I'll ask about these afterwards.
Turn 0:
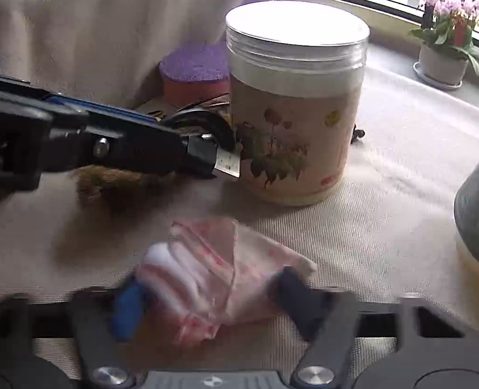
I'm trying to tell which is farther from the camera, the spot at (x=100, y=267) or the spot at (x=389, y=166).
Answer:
spot at (x=389, y=166)
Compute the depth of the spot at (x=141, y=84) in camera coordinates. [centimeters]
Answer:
28.5
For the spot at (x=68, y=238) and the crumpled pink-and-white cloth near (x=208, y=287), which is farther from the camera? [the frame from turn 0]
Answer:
spot at (x=68, y=238)
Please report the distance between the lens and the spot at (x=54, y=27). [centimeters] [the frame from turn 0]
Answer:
19.8
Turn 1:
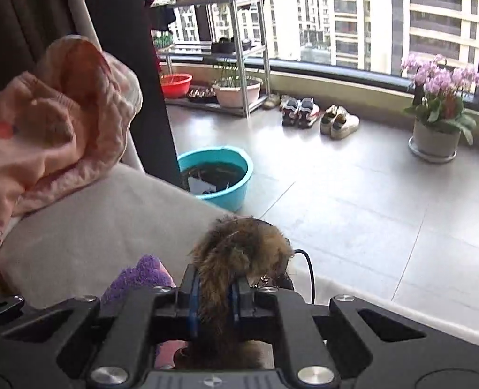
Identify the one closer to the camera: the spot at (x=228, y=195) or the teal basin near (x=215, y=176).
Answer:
spot at (x=228, y=195)
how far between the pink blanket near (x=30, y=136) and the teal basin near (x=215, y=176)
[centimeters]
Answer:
114.6
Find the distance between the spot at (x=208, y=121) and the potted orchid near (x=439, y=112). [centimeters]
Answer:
141.0
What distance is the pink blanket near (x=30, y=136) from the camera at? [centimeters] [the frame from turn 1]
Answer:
42.0
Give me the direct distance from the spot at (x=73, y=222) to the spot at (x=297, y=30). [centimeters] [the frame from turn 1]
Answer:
216.1
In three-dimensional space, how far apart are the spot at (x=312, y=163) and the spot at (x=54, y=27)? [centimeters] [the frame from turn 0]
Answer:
19.6
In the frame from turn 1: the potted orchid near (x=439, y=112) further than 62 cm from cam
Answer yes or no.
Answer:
Yes.
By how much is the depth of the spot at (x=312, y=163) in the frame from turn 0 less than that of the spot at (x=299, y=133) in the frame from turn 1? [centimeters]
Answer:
178.0
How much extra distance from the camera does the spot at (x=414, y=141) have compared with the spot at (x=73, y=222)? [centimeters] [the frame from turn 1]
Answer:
130.2
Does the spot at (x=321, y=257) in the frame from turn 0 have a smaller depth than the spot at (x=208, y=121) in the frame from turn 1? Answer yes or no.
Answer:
Yes.
